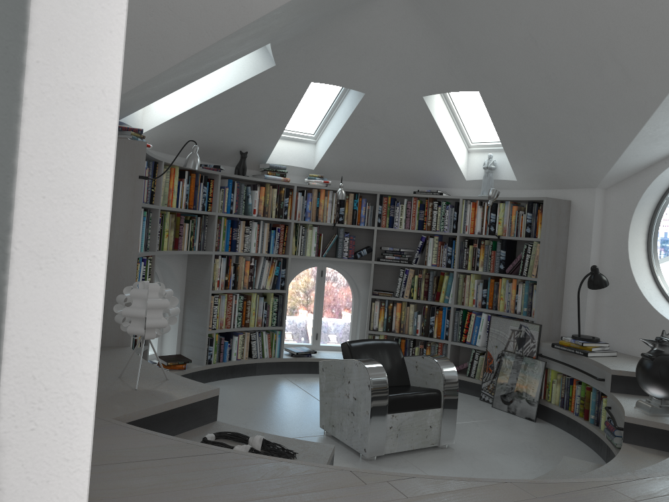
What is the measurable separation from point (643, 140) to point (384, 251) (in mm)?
2990

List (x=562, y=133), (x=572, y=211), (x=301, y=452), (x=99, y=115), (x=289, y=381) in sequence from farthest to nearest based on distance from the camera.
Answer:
(x=289, y=381)
(x=572, y=211)
(x=562, y=133)
(x=301, y=452)
(x=99, y=115)

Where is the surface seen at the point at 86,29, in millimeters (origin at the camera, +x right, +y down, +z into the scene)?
(-454, -406, 1064)

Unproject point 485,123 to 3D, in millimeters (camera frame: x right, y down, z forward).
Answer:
(5075, -4288, 19575)

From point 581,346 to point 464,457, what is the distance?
4.98ft

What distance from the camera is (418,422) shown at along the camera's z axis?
429 cm

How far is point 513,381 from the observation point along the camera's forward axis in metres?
5.58

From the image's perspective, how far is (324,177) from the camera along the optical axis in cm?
671

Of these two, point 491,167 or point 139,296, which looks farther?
point 491,167

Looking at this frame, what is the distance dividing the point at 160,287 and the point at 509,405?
3758 mm

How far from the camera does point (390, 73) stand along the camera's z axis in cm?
537

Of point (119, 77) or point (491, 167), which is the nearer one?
point (119, 77)

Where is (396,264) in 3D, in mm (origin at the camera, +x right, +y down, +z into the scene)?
(680, 152, 6451)

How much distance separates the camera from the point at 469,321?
6156 mm

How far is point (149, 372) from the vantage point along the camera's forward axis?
3279 millimetres

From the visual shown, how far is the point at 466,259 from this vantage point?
6219 millimetres

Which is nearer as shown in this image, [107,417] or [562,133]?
[107,417]

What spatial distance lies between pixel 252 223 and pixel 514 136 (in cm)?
275

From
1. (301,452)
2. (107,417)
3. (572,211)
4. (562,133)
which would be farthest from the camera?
(572,211)

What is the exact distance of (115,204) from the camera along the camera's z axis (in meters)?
3.81

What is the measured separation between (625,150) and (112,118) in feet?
15.2

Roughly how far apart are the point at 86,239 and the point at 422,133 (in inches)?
205

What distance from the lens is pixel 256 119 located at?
219 inches
